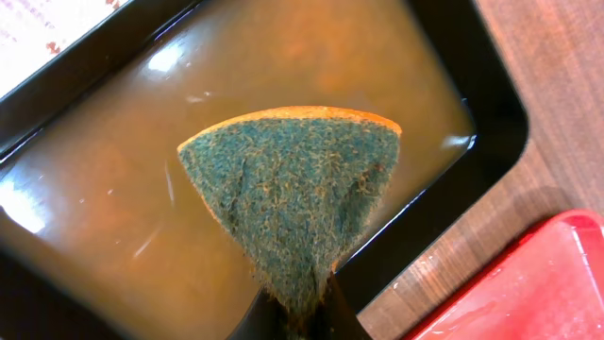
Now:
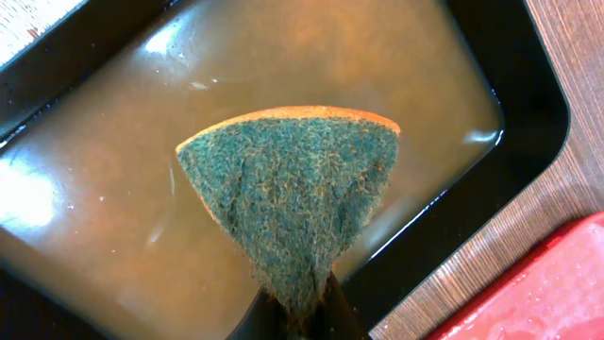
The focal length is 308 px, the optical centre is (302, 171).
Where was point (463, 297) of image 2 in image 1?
[445, 291]
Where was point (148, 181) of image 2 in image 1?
[151, 180]
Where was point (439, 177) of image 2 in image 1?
[418, 178]
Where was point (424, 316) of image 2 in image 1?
[408, 311]
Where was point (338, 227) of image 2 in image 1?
moved
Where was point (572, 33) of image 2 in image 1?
[535, 50]
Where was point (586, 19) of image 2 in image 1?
[546, 37]
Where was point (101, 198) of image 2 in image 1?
[109, 192]
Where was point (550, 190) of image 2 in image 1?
[522, 191]
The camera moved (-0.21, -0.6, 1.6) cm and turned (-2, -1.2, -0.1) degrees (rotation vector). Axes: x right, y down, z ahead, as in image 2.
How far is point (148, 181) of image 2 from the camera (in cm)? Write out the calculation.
In image 1: (151, 180)
Lens distortion: small
Without the rotation = (151, 180) rotated by (2, 1.2, 0.1) degrees = (159, 169)
Disparity in y = 169 - 181 = -12 px
Pixels from centre = 169 - 171 = -2 px
Depth = (focal length * move down - pixels from centre * move ahead) / disparity = (308 * (-0.6) - (-2) * 1.6) / (-12) = (-184.8 - (-3.2)) / (-12) = -181.6 / (-12) = 15.1 cm
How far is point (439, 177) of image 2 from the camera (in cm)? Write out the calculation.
In image 1: (418, 178)
Lens distortion: small
Without the rotation = (418, 178) rotated by (2, 1.2, 0.1) degrees = (425, 167)
Disparity in x = 425 - 439 = -14 px
Pixels from centre = 425 - 302 = 123 px
Depth = (focal length * move right - pixels from centre * move ahead) / disparity = (308 * (-0.21) - 123 * 1.6) / (-14) = (-64.68 - 196.8) / (-14) = -261.48 / (-14) = 18.7 cm
